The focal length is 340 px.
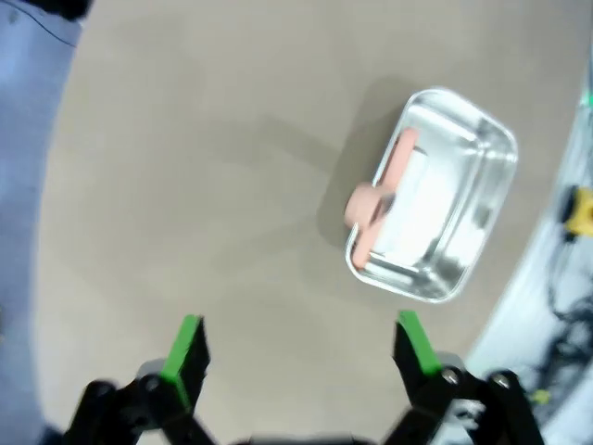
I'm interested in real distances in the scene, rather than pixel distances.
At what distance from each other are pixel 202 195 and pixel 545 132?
40.6 centimetres

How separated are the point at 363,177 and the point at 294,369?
24.6cm

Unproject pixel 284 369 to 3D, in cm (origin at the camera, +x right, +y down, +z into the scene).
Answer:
(-1.3, 17.7, 39.5)

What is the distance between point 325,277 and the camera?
1.187 feet

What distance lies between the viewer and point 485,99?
30.8 centimetres

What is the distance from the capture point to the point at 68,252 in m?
0.350

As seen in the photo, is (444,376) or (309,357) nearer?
(444,376)

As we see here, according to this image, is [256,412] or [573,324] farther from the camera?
[573,324]

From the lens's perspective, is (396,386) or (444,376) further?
(396,386)

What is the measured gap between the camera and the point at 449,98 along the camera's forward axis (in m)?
0.256

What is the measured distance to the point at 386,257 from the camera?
0.353m

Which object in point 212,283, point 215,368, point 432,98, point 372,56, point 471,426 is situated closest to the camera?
point 471,426

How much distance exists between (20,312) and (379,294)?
186.5 centimetres

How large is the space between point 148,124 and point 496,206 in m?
0.356

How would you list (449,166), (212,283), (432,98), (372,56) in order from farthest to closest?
(212,283) > (449,166) > (372,56) > (432,98)

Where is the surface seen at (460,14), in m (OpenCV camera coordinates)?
(0.178, -0.230, 0.281)

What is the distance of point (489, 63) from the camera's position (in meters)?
0.296

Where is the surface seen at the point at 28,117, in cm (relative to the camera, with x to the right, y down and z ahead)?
(-115.9, -47.8, 106.9)

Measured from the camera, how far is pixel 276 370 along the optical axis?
395mm

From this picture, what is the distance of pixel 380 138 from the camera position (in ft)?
1.054

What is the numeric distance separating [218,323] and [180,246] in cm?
10.1

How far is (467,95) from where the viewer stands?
30.7cm

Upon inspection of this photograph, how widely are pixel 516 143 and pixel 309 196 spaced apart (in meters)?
0.250
